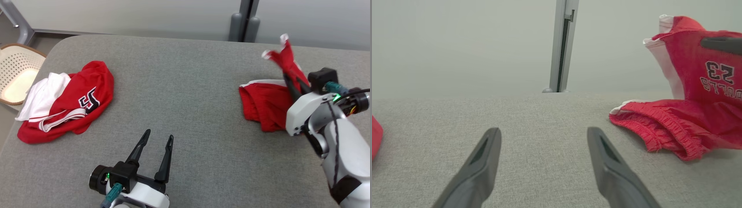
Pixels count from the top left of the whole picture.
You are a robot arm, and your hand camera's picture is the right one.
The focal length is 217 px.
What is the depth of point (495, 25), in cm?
64.1
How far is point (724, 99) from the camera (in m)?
0.262
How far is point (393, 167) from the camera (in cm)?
23.6
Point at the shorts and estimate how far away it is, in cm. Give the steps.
Position in the image: (721, 99)
Endpoints: (676, 155), (734, 32)
Apparent size = sqrt((734 - 676)^2 + (155 - 32)^2) = 136 px
Physical size: about 15.6 cm
Depth = focal length * physical size / apparent size = 217 * 15.6 / 136 = 24.9 cm
